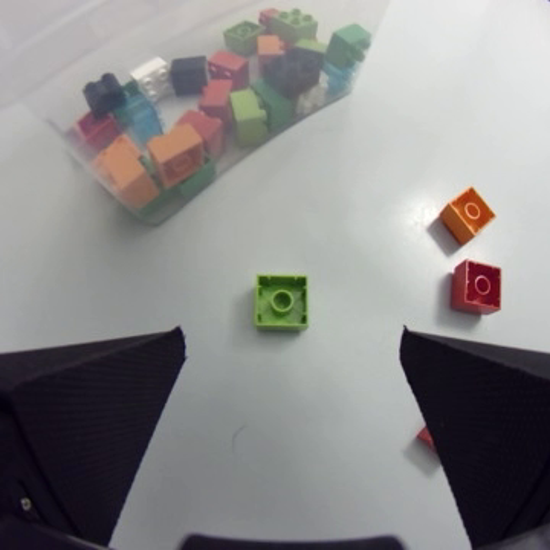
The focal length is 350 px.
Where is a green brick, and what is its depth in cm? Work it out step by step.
Location: (280, 289)
Opposite edges: (281, 275), (281, 329)
Size in the image = 329 - 275 = 54 px
Actual size: about 3.4 cm
Distance = focal length * actual size / size in the image = 350 * 3.4 / 54 = 22.0 cm
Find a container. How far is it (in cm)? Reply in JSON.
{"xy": [164, 83], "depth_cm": 14.0}
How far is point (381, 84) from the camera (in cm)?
30.6
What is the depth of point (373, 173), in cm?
26.5
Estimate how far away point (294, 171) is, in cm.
26.2
